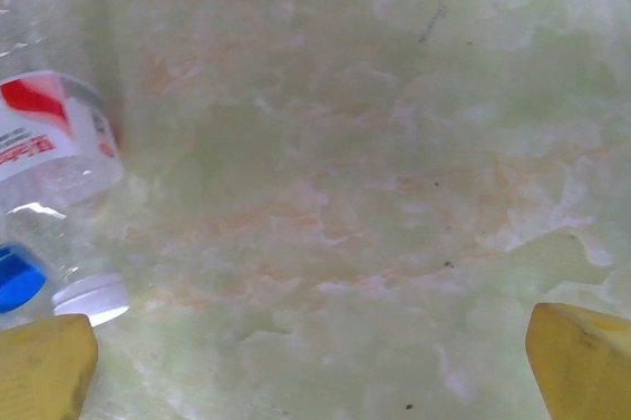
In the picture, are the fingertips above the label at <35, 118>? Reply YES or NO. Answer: NO
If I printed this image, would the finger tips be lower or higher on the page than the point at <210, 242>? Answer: lower
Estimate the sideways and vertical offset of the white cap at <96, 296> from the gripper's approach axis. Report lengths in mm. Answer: left 97 mm / down 68 mm
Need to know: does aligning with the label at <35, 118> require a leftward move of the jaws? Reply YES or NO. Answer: YES
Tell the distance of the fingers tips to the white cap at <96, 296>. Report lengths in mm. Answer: 146 mm
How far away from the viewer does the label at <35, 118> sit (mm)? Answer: 203 mm
